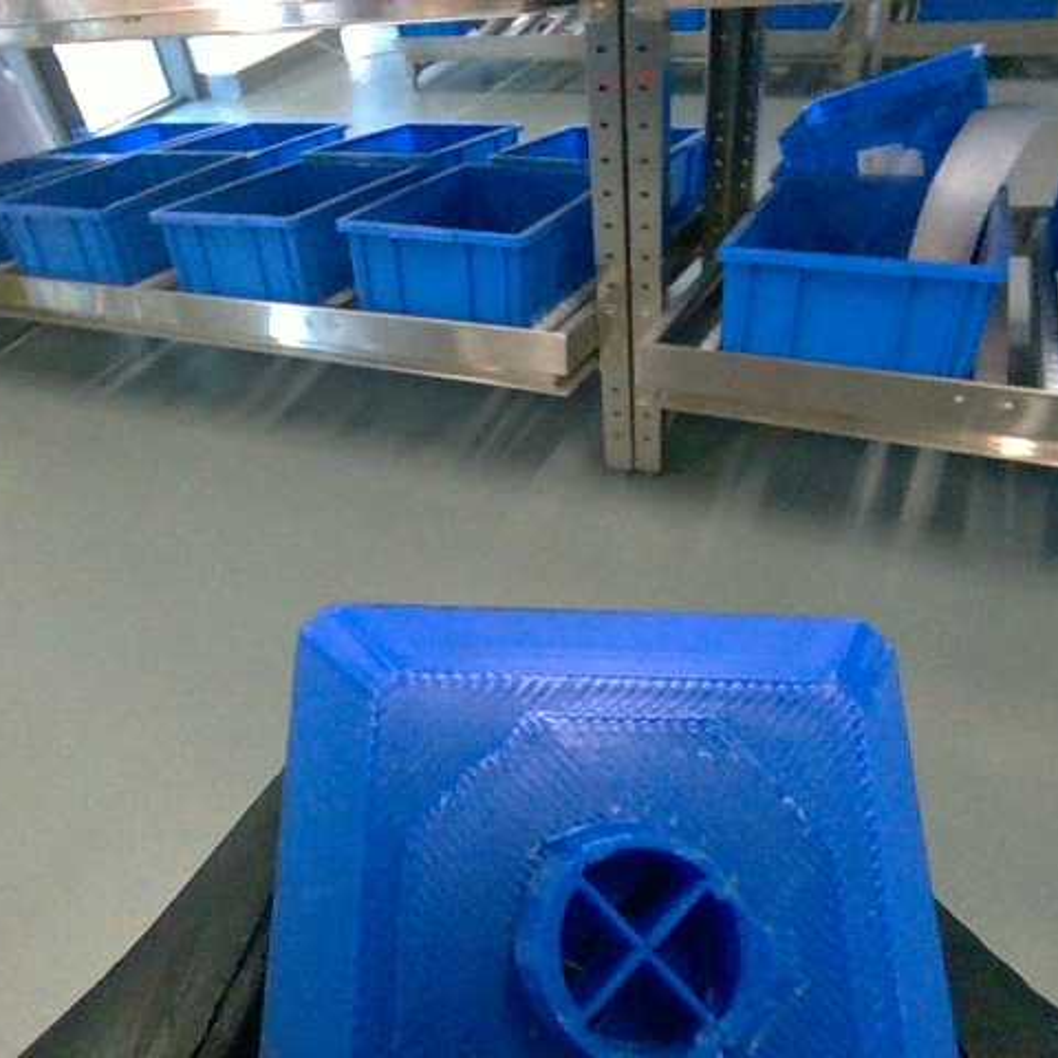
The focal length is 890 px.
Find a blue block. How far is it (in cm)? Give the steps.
Pixel: (602, 836)
Endpoints: (283, 832), (920, 832)
Span in pixels = 920 - 283 = 637 px
True span: about 4.9 cm
Depth = focal length * true span / span in pixels = 890 * 4.9 / 637 = 6.8 cm
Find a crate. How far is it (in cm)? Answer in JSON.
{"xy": [486, 243], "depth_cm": 139.2}
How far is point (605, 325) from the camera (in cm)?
151.3
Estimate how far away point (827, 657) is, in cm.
6.8
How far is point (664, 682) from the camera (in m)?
0.07
